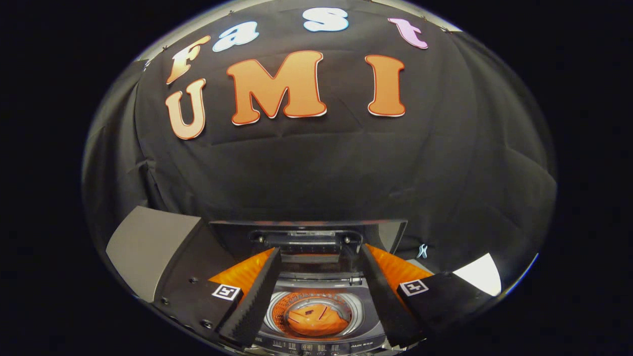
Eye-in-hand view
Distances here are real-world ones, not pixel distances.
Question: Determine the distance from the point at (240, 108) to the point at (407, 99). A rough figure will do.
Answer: 70 cm

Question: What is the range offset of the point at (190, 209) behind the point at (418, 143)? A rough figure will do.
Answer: 22 cm

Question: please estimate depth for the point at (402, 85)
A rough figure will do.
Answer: 49 cm

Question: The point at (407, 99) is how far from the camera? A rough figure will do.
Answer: 53 cm

